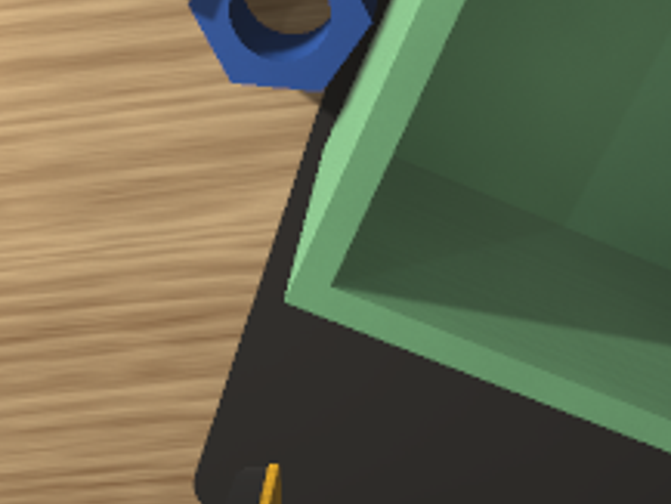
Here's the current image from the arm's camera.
Q1. Can you tell how far the nut near column 264, row 44 is from the camera? Answer in a sentence.
A1. It's roughly 26.9 centimeters from the lens.

Q2. Let me know the depth of pixel column 292, row 233. Answer in a sentence.
A2. It's 30.1 centimeters away.

Q3. need distance pixel column 211, row 440 to pixel column 502, row 134
Tell me briefly.
A3. About 11.0 centimeters.

